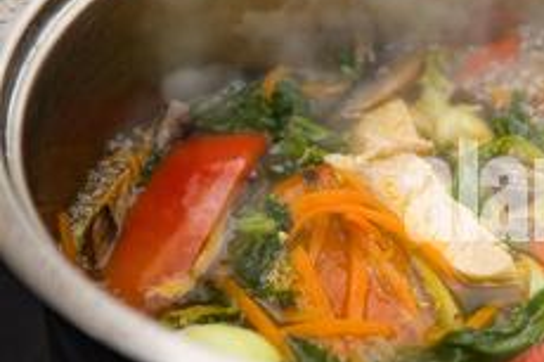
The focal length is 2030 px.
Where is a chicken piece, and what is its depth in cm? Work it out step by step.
Pixel: (434, 214)
Edge pixels: (329, 157), (512, 278)
Size in the image = sqrt((512 - 329)**2 + (278 - 157)**2) = 219 px
Real size ~ 5.4 cm
Depth = focal length * real size / size in the image = 2030 * 5.4 / 219 = 50.1 cm
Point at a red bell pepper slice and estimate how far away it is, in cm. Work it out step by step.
Pixel: (178, 214)
Edge pixels: (119, 294), (237, 136)
Size in the image = sqrt((237 - 119)**2 + (294 - 136)**2) = 197 px
Real size ~ 4.9 cm
Depth = focal length * real size / size in the image = 2030 * 4.9 / 197 = 50.5 cm
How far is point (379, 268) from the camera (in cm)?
48.2
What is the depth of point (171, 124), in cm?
53.0
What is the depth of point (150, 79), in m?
0.523
